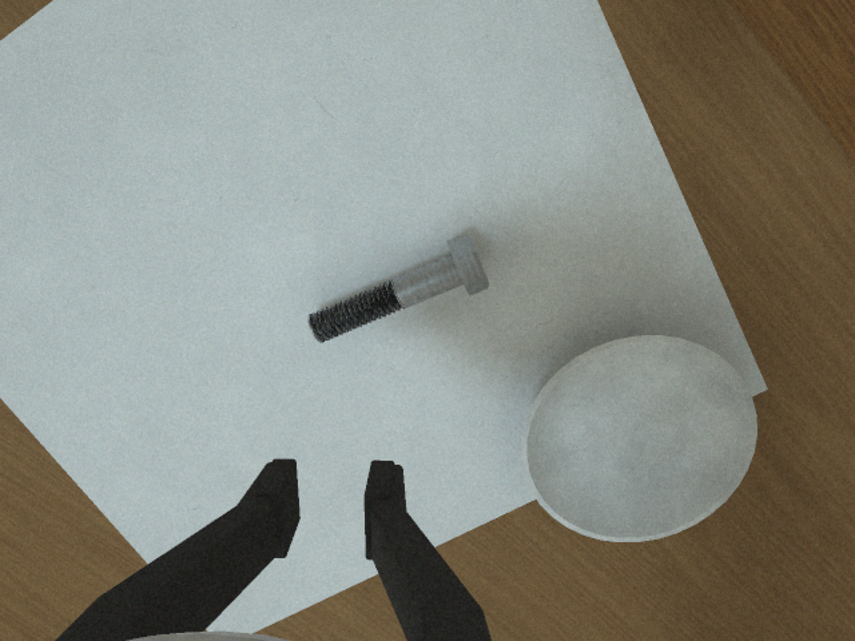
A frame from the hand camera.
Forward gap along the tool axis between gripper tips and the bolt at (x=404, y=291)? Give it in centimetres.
around 11.1 cm
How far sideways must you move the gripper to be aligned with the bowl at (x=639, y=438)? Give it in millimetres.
right 138 mm
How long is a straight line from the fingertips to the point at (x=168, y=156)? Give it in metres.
around 0.187 m
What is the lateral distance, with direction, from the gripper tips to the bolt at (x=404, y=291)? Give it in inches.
right 0.5 in
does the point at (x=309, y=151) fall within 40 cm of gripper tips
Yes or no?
yes
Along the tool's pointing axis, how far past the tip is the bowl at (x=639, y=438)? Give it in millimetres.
around 127 mm
